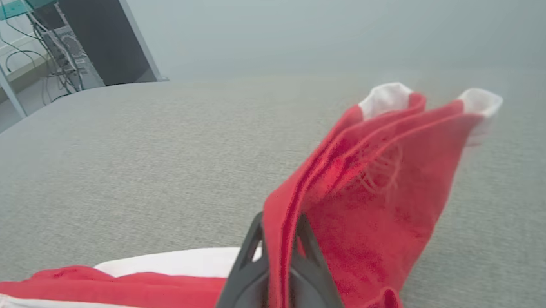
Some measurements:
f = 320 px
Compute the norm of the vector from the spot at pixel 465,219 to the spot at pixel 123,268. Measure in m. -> ~0.225 m
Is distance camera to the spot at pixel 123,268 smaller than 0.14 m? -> no
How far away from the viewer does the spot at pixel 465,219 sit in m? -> ~0.185 m
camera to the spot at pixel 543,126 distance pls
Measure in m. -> ~0.239 m
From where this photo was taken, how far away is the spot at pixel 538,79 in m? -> ~0.304 m
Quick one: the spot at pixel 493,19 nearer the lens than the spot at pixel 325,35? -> yes
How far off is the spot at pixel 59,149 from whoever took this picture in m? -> ~0.426 m
